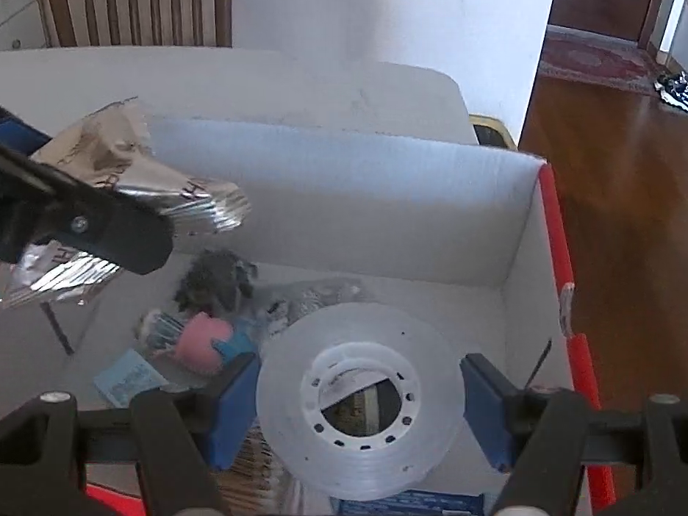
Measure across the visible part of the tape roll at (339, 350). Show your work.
Actual size ~ 4.8 cm
Edges: (360, 303), (360, 500)
Size in the image = 500 - 303 = 197 px
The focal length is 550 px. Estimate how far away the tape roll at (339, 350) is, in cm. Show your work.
Distance from the camera = focal length * actual size / size in the image = 550 * 4.8 / 197 = 13.4 cm
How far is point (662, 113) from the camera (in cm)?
215.5
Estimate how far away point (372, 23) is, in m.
1.212
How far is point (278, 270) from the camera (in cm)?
34.1
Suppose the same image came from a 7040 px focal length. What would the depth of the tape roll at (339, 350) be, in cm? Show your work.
Distance from the camera = focal length * actual size / size in the image = 7040 * 4.8 / 197 = 171.5 cm
